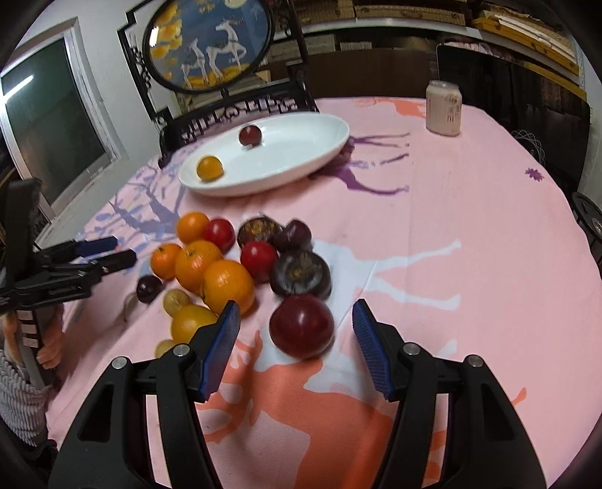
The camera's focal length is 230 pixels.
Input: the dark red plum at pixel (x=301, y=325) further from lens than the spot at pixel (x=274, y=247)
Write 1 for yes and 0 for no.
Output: 0
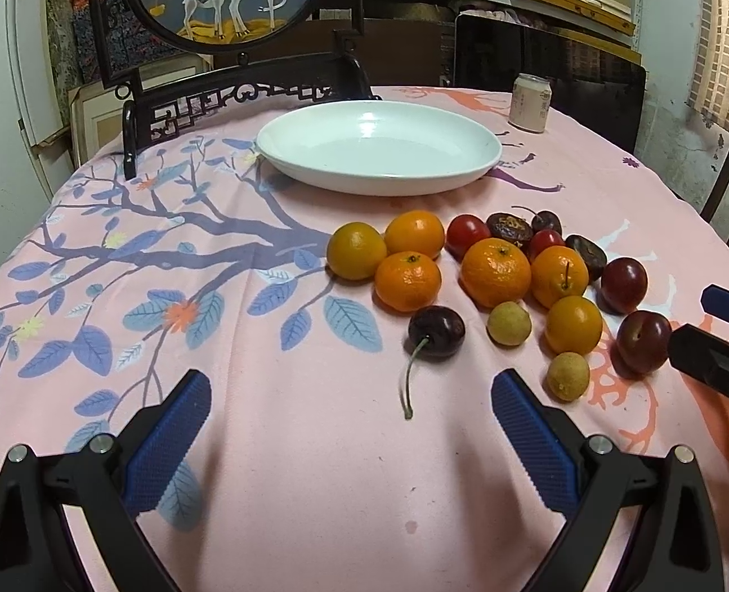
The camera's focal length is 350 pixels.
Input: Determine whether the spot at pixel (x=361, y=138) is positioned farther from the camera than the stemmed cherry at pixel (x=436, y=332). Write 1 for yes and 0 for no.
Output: 1
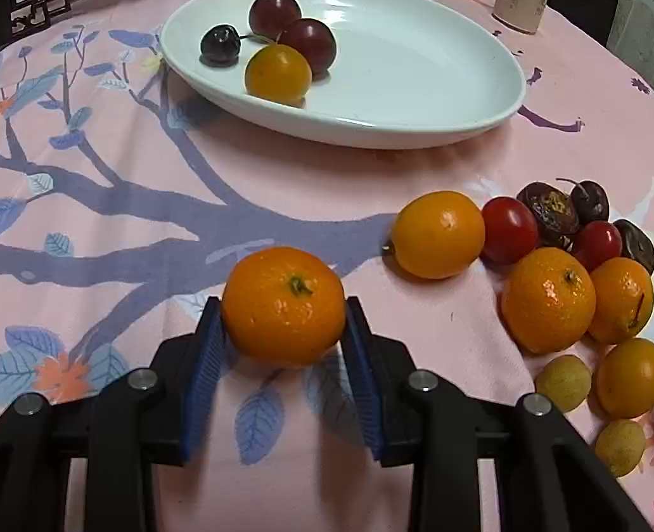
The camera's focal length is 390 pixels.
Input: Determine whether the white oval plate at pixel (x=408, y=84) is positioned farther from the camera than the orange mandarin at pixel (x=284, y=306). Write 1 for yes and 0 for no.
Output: 1
